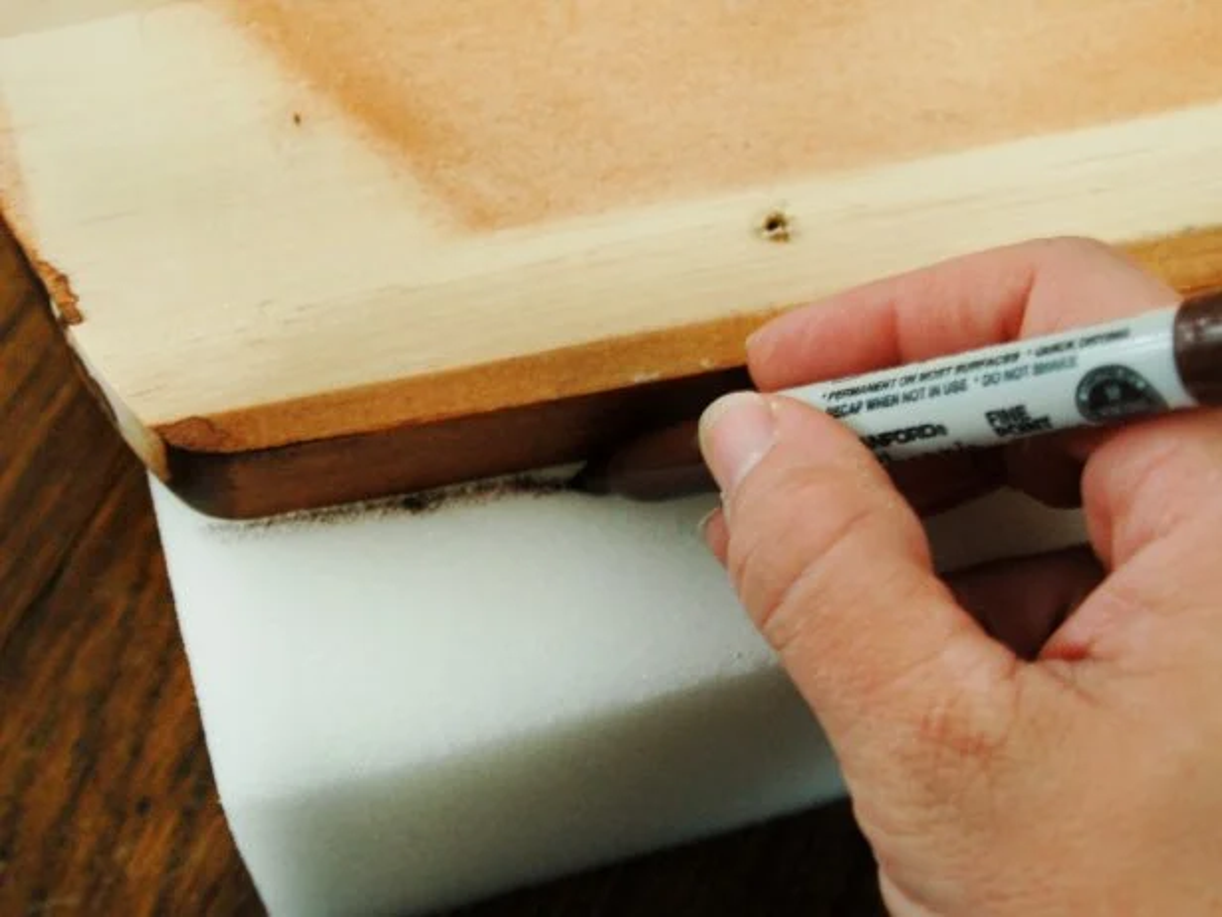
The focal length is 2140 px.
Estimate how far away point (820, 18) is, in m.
0.41
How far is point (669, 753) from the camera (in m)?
0.41
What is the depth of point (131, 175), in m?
0.38
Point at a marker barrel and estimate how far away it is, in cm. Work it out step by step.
Pixel: (1012, 390)
Edges: (786, 393), (1175, 362)
Apparent span = sqrt((1175 - 786)**2 + (393 - 362)**2) = 390 px
Real span ~ 6.0 cm
Depth = focal length * real span / apparent span = 2140 * 6.0 / 390 = 32.9 cm
